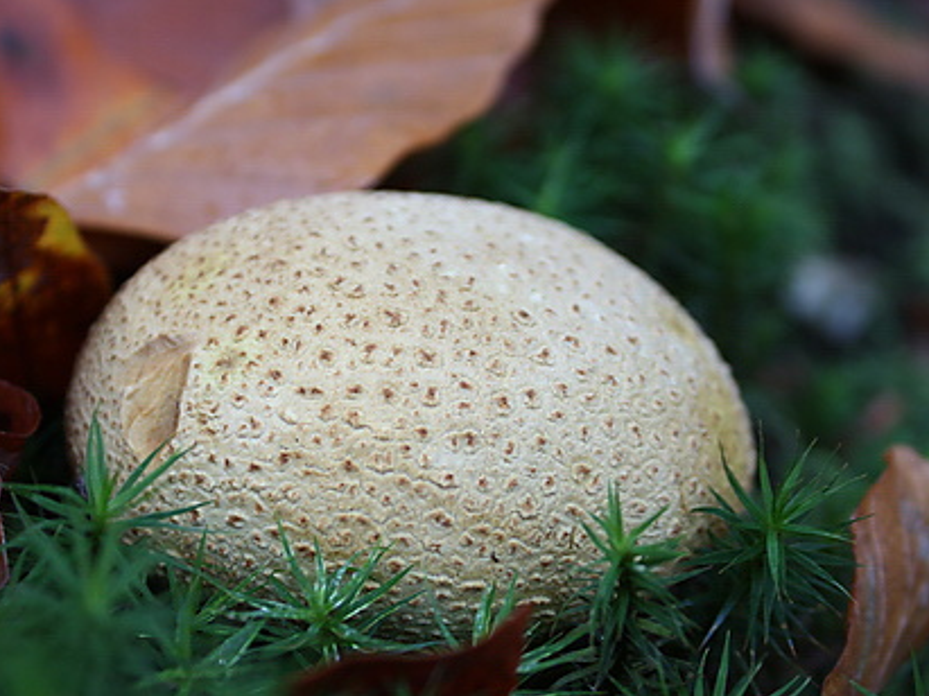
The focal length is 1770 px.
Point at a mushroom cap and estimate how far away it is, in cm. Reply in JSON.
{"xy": [414, 389], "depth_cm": 14.6}
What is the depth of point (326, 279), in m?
0.152
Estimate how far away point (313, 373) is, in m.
0.147
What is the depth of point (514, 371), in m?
0.149
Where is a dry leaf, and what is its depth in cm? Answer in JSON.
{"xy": [337, 93], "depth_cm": 18.1}
